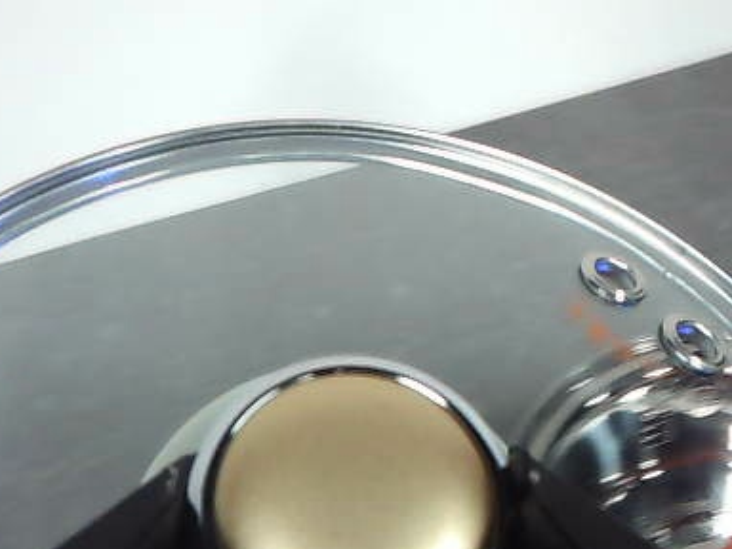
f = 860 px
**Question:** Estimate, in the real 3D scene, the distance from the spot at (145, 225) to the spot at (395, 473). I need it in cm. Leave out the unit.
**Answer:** 80.2

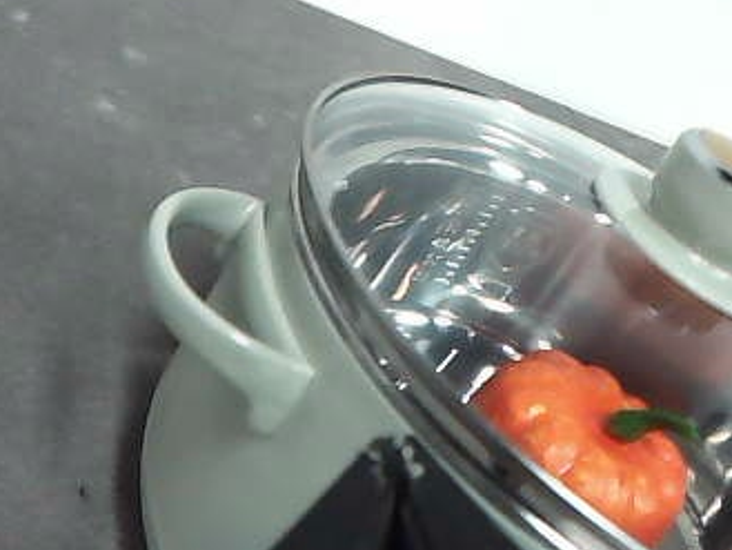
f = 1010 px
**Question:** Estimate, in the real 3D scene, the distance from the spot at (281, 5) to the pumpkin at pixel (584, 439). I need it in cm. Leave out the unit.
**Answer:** 54.4

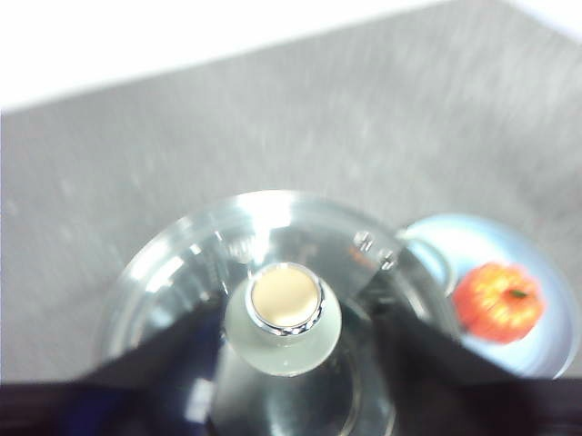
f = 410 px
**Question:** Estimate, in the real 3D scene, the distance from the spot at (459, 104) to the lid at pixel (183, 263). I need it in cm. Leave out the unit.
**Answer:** 56.5

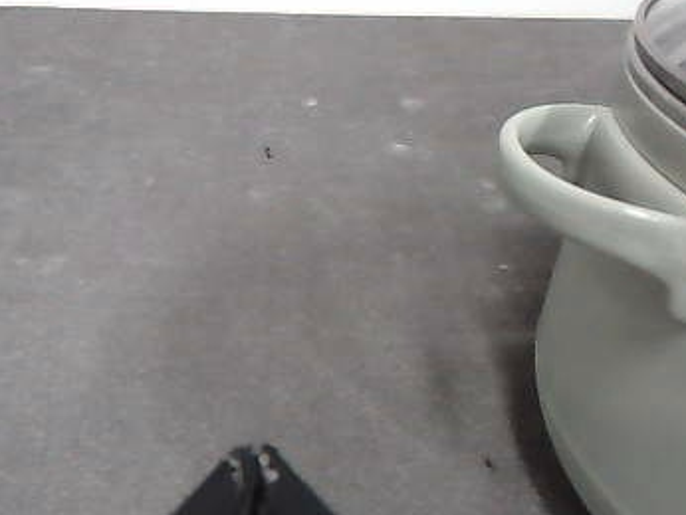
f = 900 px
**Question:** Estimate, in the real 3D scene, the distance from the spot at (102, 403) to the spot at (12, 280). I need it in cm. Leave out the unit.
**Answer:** 9.7

